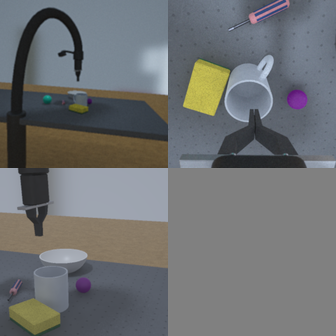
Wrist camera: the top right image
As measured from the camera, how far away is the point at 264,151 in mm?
418

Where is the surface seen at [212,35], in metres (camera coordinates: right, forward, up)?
(-0.072, 0.301, 0.088)

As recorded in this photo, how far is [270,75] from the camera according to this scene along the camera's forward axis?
33.7 cm

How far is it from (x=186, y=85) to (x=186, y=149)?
0.568 ft

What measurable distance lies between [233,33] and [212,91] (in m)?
0.114

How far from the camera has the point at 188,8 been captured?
0.282 m

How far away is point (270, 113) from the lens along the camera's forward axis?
373 millimetres

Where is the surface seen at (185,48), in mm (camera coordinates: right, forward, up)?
(-125, 308, 67)

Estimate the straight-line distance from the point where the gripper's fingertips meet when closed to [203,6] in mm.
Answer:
212

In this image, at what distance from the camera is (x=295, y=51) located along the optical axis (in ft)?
1.049

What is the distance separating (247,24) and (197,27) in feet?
0.291

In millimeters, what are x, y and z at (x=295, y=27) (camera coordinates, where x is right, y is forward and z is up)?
(79, 302, 102)

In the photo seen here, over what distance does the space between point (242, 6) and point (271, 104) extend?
0.567ft

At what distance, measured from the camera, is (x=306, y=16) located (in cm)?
29.5

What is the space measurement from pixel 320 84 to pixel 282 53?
4.28 inches

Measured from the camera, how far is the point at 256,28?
30.0 cm

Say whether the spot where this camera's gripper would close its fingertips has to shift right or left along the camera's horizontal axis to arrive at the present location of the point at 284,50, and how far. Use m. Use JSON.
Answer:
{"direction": "right", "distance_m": 0.060}

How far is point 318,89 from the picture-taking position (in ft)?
1.162

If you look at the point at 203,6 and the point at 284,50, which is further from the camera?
the point at 284,50

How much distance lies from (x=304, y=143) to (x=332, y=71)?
190 mm

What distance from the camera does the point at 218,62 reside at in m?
0.322
